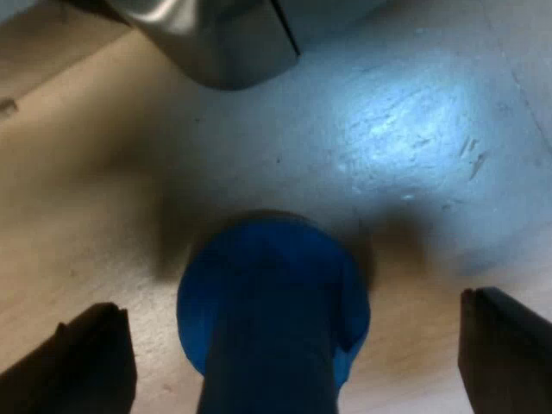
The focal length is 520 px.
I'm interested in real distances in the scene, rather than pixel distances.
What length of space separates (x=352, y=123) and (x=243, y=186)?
0.108 ft

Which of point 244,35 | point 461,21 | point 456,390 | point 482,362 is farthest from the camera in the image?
point 456,390

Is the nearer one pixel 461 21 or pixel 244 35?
pixel 244 35

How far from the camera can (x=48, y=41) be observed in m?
0.101

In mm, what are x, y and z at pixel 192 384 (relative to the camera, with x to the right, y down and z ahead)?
(-26, 48, 153)

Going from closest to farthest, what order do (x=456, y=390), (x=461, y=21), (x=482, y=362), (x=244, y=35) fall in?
(x=244, y=35) → (x=482, y=362) → (x=461, y=21) → (x=456, y=390)

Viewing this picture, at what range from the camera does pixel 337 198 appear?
14.0 centimetres

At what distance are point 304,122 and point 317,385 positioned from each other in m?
0.072

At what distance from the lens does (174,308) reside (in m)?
0.147

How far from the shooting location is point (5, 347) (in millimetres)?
150

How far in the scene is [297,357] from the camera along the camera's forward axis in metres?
0.091

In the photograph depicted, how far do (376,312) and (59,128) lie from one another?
0.322 feet

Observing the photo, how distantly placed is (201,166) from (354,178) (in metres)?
0.041

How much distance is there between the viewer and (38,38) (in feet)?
0.312

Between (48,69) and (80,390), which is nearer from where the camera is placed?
(80,390)

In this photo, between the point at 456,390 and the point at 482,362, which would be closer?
the point at 482,362

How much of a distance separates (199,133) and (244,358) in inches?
2.58

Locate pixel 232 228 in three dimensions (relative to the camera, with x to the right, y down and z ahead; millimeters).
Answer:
(-13, 2, 132)

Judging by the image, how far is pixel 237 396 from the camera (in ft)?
0.270

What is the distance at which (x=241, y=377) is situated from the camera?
0.284 feet

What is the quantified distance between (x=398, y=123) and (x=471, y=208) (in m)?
0.030

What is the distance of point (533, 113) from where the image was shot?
0.135 metres

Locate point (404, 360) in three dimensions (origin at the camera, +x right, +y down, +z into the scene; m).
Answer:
(0.035, 0.041, 0.152)
